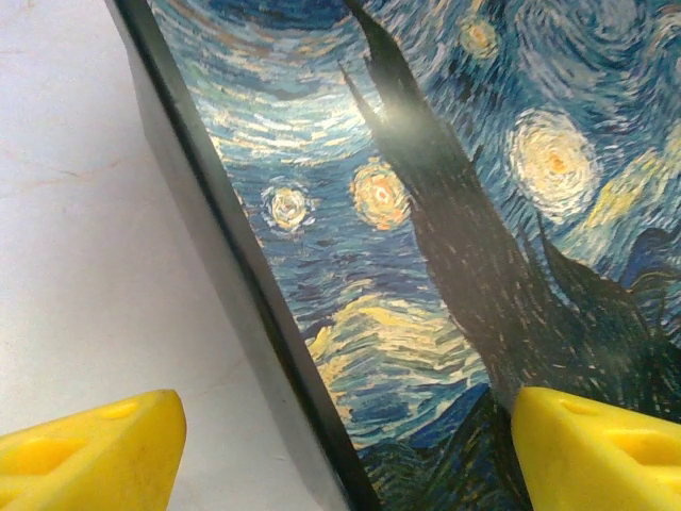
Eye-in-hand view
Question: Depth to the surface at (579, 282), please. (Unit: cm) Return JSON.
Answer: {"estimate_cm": 12.0}

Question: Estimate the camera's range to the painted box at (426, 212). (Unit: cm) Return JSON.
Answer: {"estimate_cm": 10.5}

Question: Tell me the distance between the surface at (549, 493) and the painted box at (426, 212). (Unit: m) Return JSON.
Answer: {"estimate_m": 0.065}

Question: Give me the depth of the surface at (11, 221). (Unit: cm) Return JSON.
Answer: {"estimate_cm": 14.4}

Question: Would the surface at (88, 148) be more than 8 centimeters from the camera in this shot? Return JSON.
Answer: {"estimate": true}

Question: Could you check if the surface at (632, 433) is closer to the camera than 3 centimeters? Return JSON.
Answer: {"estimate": false}

